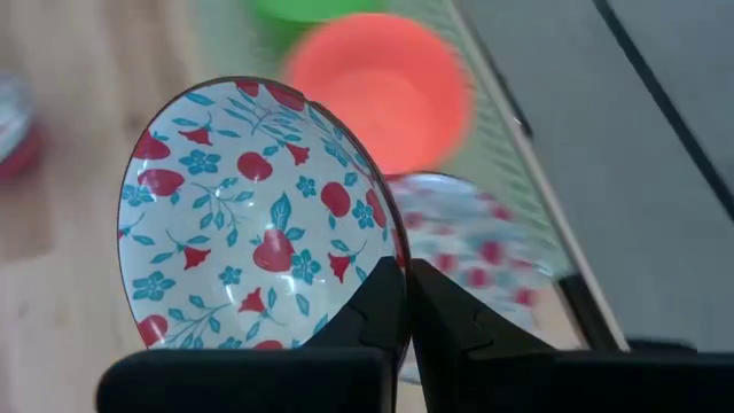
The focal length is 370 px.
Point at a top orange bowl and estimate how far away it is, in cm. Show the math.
Position in the image: (371, 64)
Edge pixels: (326, 24), (456, 147)
Size in the image = √((456 − 326)² + (147 − 24)²) = 179 px
True size ≈ 11.9 cm
Depth = focal length × true size / size in the image = 370 × 11.9 / 179 = 24.6 cm
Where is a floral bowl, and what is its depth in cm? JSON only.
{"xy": [258, 221], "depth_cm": 15.9}
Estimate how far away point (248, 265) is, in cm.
16.2
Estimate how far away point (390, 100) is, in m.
0.267
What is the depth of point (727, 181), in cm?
147.3
